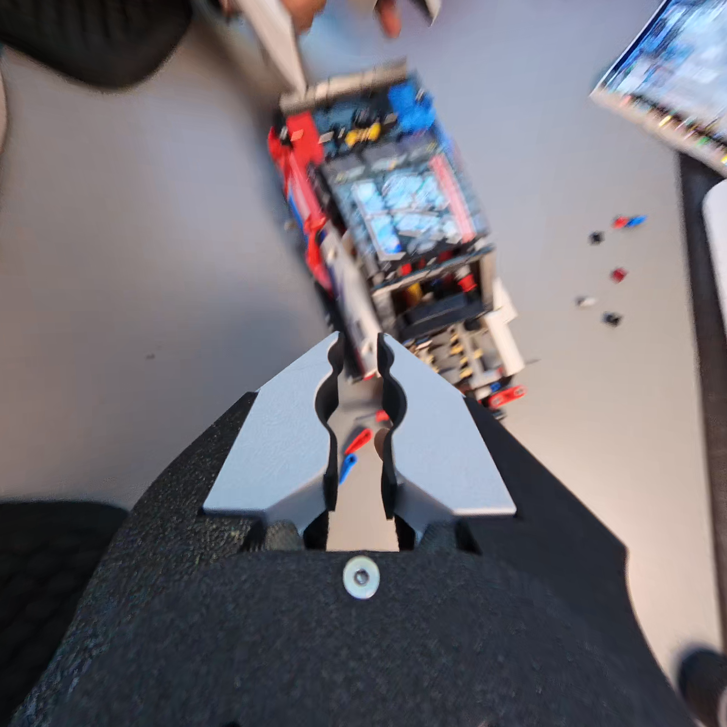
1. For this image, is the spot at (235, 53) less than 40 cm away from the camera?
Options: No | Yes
Yes
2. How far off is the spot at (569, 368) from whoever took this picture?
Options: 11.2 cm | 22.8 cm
22.8 cm
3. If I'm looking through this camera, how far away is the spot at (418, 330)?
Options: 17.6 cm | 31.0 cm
17.6 cm
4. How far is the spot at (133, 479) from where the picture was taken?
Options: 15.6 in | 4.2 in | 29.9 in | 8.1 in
8.1 in
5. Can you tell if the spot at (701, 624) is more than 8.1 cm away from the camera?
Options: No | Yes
Yes
